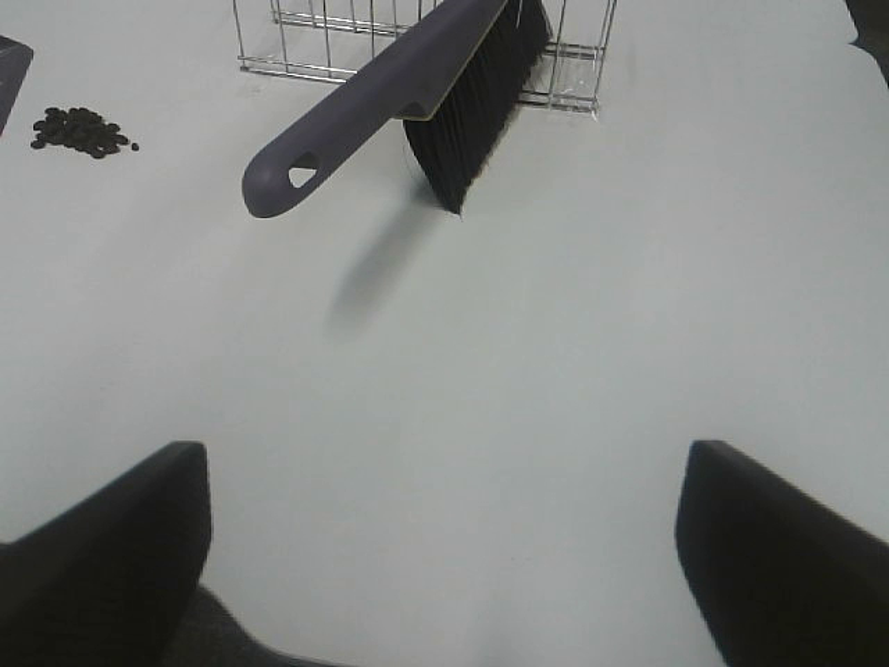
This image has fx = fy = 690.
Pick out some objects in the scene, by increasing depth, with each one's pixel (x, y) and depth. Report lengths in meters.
1. dark gray dustpan: [410, 79], 0.413 m
2. dark gray brush: [453, 146], 0.480 m
3. dark gray brush: [471, 60], 0.482 m
4. black bean pile: [82, 129], 0.527 m
5. dark gray dustpan: [15, 57], 0.579 m
6. white wire basket: [320, 40], 0.622 m

